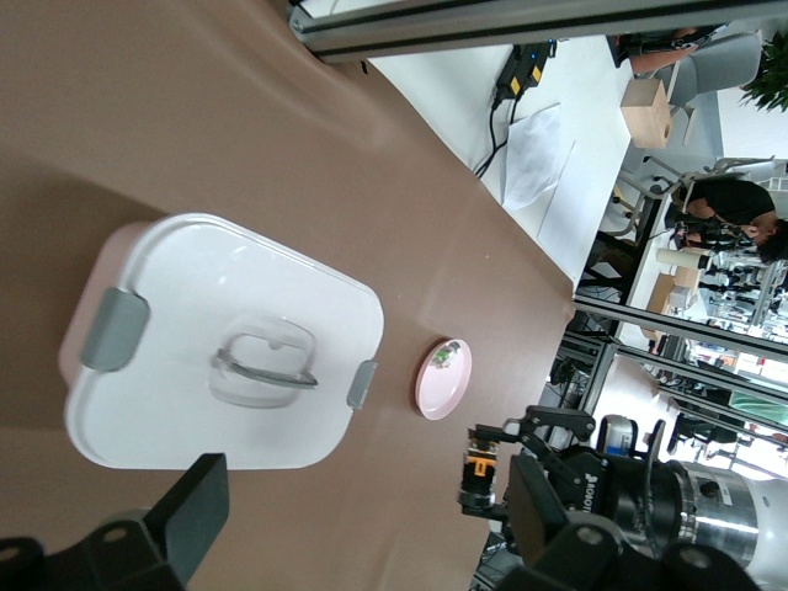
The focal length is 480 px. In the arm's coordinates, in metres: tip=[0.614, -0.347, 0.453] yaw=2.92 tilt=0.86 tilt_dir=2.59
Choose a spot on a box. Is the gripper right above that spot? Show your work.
Box: pixel (160, 406)
Spot straight below the gripper: (35, 267)
Gap right in the image: about 0.035 m
Gap up in the image: about -0.110 m
Image right, in the arm's axes = (cos(yaw), sin(yaw)) = (cos(2.92), sin(2.92)) = (-0.976, 0.220)
Image up, in the arm's axes = (-sin(yaw), cos(yaw)) = (-0.220, -0.976)
Move = gap right * image right + gap up * image up = 0.035 * (-0.976, 0.220) + (-0.110) * (-0.220, -0.976) = (-0.010, 0.115) m
New position = tip + move = (0.614, -0.347) + (-0.010, 0.115) = (0.604, -0.232) m
Distance to move = sqrt((-0.010)^2 + 0.115^2) = 0.115 m
Lined up (within 0.02 m)? 0.115 >= 0.02, so no
